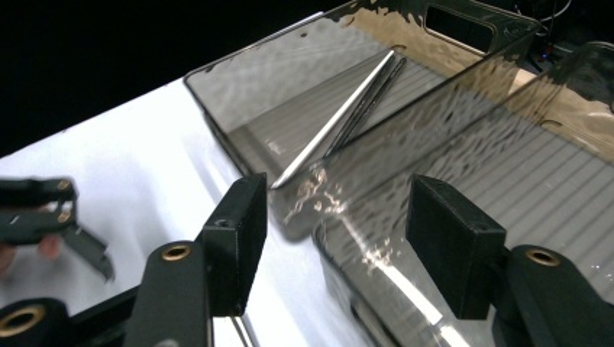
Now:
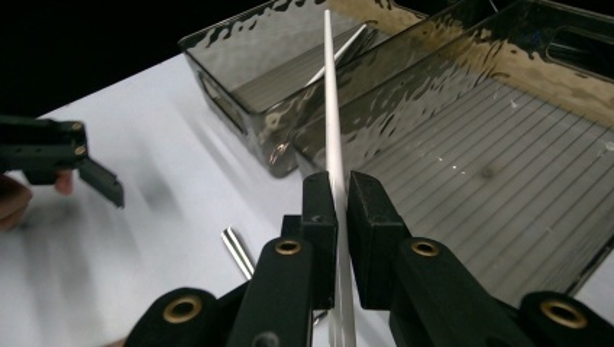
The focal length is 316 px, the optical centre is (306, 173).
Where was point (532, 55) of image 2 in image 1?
[594, 106]
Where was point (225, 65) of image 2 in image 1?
[235, 98]
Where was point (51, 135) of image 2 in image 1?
[32, 196]
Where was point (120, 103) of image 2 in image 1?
[121, 131]
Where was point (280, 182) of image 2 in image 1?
[294, 249]
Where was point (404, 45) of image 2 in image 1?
[446, 95]
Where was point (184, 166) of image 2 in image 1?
[187, 218]
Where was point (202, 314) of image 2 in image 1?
on the gripper
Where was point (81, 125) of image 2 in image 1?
[69, 182]
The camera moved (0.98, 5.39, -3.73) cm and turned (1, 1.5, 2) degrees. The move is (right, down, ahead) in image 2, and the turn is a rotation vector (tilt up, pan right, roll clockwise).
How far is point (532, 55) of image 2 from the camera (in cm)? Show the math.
Same point in image 1: (594, 106)
Lens distortion: small
Without the rotation = (594, 106) rotated by (-1, -1.5, -2) degrees = (576, 104)
Shift in y = 104 - 55 = 49 px
Pixels from centre = 104 - 173 = -69 px
Depth = (focal length · move down - pixels from centre · move ahead) / shift = (316 · 5.39 - (-69) · (-3.73)) / 49 = (1703.24 - 257.37) / 49 = 1445.87 / 49 = 29.5 cm
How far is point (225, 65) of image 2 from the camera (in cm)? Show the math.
Same point in image 1: (235, 98)
Lens distortion: small
Without the rotation = (235, 98) rotated by (-1, -1.5, -2) degrees = (224, 106)
Shift in y = 106 - 65 = 41 px
Pixels from centre = 106 - 173 = -67 px
Depth = (focal length · move down - pixels from centre · move ahead) / shift = (316 · 5.39 - (-67) · (-3.73)) / 41 = (1703.24 - 249.91) / 41 = 1453.33 / 41 = 35.4 cm
